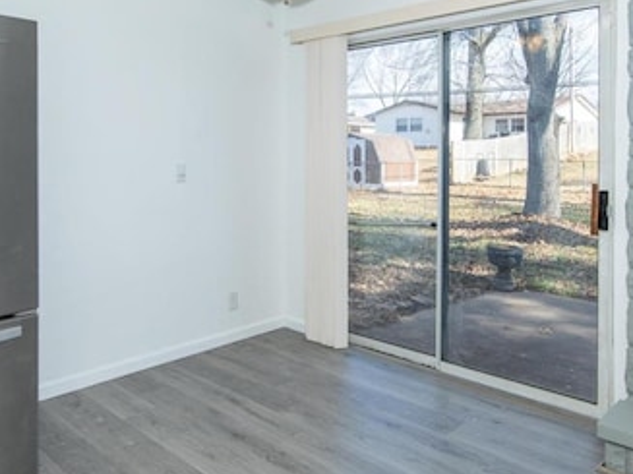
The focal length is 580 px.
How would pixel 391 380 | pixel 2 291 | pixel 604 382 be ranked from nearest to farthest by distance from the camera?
pixel 2 291
pixel 604 382
pixel 391 380

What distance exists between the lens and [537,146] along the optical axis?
125 inches

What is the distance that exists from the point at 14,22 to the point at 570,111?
266 centimetres

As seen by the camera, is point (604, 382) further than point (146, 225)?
No

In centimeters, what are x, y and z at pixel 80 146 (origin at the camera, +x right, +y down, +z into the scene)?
(-137, -54, 336)

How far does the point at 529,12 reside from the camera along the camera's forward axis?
10.1ft

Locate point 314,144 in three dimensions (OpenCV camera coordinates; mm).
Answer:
(-14, -684, 4171)

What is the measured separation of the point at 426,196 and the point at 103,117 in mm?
2077

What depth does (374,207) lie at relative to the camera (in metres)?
4.11

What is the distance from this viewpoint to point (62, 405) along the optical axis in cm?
328

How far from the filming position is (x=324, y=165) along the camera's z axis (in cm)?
414

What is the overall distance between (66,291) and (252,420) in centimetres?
131

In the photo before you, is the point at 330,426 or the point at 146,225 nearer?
the point at 330,426

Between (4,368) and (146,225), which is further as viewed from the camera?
(146,225)

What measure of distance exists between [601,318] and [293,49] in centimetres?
286

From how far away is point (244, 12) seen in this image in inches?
162

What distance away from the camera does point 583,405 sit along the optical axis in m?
3.13

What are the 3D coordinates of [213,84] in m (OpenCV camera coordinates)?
(-0.72, -1.08, 4.00)

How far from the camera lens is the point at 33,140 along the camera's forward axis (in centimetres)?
233

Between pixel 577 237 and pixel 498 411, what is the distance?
3.38 ft

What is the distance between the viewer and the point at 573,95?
302 centimetres

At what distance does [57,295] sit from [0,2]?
5.28 ft

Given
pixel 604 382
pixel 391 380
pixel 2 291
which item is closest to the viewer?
pixel 2 291
